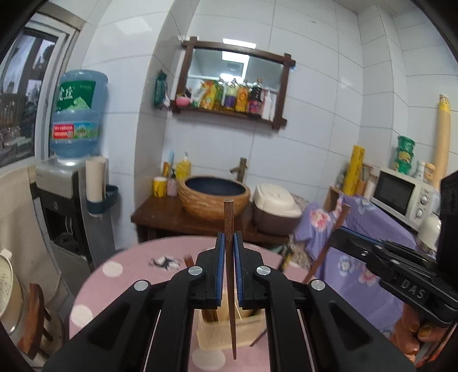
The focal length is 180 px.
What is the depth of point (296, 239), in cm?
80.8
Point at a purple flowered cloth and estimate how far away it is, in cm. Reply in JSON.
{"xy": [347, 274], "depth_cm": 77.4}
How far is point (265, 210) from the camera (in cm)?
75.9
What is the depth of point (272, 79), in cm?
99.2
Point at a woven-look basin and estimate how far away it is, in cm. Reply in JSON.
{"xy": [202, 194], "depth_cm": 77.4}
